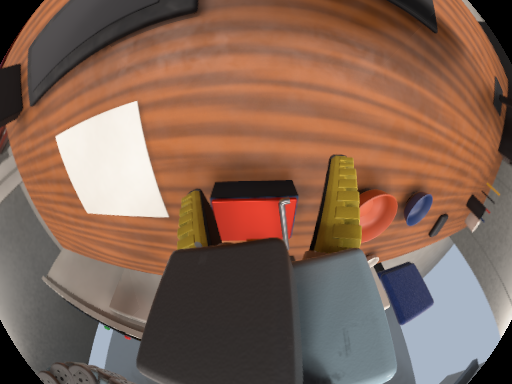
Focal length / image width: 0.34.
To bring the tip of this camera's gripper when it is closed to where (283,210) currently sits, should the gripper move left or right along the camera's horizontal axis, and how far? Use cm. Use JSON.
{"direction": "right", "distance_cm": 3.2}

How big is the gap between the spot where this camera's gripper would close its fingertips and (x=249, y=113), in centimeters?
15.0

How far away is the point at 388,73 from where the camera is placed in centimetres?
18.7

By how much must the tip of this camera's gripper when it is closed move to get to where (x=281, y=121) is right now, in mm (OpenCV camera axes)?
(31, -103, 106)

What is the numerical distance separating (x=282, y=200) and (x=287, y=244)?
0.322 ft

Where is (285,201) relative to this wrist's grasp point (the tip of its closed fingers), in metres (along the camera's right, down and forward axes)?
(0.033, 0.018, 0.096)

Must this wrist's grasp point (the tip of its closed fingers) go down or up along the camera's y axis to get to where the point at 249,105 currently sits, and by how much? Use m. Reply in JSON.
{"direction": "up", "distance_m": 0.123}

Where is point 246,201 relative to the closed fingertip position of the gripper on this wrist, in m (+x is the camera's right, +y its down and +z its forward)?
(-0.023, 0.019, 0.117)

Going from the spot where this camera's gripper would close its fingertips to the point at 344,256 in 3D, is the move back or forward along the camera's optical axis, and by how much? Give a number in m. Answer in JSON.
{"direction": "back", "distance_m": 0.096}

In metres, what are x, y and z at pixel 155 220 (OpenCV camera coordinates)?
(-0.238, 0.068, 0.357)

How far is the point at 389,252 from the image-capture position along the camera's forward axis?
19.42 inches

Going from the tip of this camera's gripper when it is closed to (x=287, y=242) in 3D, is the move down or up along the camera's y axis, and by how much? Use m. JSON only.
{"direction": "down", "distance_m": 0.093}

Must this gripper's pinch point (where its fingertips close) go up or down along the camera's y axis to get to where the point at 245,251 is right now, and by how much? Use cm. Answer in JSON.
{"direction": "down", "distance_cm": 1.8}

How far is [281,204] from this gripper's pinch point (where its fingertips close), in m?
0.105

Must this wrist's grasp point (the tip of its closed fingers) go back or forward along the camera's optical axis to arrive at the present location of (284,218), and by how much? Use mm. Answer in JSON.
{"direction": "forward", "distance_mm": 114}

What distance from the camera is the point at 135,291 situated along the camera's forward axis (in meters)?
0.568

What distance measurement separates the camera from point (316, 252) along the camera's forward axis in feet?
0.199

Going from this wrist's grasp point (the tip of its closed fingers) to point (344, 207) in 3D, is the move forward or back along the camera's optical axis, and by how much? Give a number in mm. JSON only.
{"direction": "back", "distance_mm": 66}
